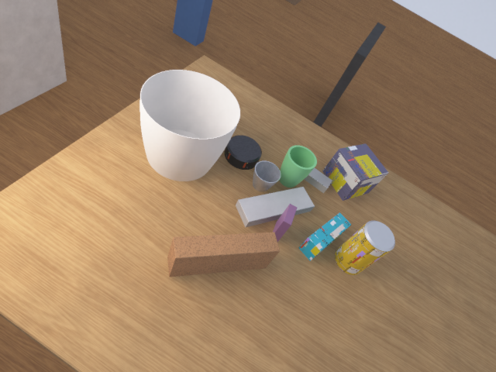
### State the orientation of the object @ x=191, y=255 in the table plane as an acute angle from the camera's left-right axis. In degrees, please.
about 12 deg

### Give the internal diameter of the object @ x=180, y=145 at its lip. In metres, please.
about 0.188 m

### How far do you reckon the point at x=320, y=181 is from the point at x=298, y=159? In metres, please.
about 0.078 m

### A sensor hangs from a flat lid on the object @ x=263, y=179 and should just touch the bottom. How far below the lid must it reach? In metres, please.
about 0.049 m

